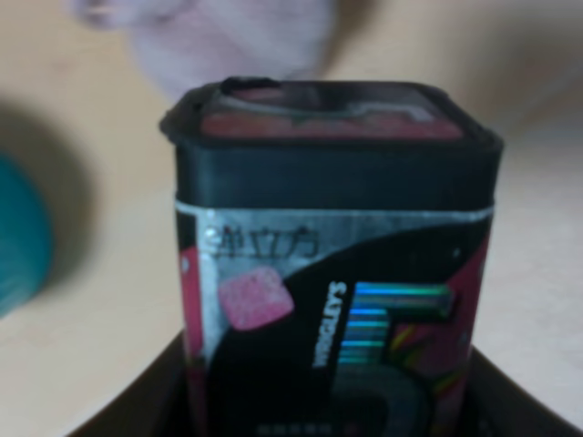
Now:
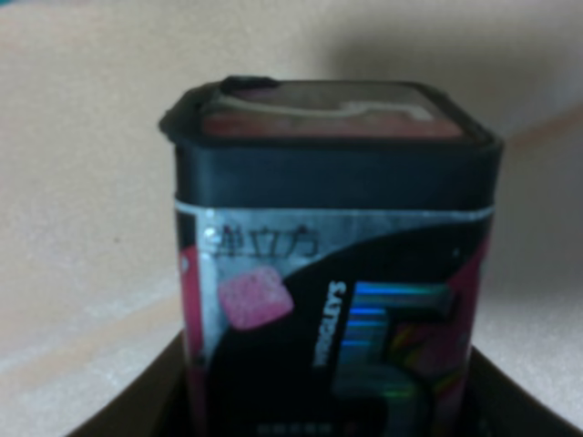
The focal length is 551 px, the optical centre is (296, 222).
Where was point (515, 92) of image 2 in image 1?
hidden
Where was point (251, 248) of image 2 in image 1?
moved
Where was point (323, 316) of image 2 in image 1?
moved
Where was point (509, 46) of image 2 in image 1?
hidden
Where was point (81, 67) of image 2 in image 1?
[12, 346]
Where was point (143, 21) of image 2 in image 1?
[38, 324]
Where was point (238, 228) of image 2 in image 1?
moved
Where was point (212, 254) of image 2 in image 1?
moved
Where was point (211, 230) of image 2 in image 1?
moved
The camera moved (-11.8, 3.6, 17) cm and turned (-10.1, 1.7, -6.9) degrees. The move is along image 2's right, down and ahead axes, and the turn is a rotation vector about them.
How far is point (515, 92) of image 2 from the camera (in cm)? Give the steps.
Match in image 1: hidden, so can't triangulate
Depth by eye: about 14.6 cm
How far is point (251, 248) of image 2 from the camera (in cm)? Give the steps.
Match in image 1: it moved, so can't triangulate
Depth by eye: about 6.9 cm
